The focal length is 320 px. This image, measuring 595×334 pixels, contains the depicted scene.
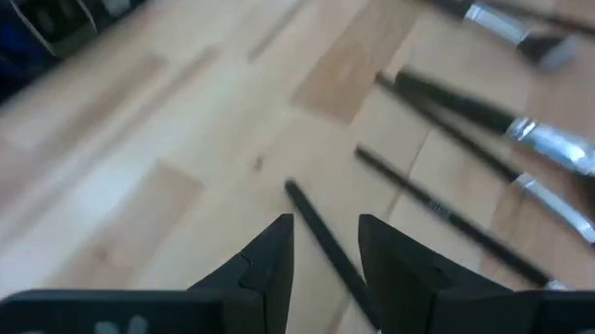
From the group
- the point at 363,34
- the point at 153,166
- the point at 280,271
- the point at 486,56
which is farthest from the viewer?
the point at 363,34

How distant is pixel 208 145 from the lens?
0.632 feet

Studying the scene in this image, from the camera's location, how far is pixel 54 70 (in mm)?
248

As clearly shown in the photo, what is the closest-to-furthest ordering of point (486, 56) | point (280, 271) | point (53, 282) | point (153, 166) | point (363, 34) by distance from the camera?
point (280, 271) < point (53, 282) < point (153, 166) < point (486, 56) < point (363, 34)

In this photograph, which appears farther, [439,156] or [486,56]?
[486,56]

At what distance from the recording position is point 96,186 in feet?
0.595

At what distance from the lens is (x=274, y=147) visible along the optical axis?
18.8 cm

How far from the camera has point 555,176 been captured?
0.162 meters

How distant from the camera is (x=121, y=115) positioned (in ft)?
0.700

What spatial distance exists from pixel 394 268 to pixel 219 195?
0.385ft

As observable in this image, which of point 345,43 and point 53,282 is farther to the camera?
point 345,43

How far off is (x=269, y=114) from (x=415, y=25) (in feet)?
0.452

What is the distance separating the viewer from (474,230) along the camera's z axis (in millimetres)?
149

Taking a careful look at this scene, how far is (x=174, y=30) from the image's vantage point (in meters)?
0.266

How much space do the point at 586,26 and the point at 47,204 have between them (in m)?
0.373

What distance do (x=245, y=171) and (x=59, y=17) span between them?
200 millimetres

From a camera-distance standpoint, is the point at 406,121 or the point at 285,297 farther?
the point at 406,121

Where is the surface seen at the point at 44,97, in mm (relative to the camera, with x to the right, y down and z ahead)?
(-187, -51, 230)

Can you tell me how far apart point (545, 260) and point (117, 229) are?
8.21 inches

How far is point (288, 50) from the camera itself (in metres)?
0.237

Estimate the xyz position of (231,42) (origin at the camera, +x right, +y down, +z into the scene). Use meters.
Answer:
(-0.052, -0.099, 0.249)

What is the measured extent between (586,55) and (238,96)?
0.768 ft

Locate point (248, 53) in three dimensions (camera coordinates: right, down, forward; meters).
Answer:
(-0.037, -0.086, 0.239)
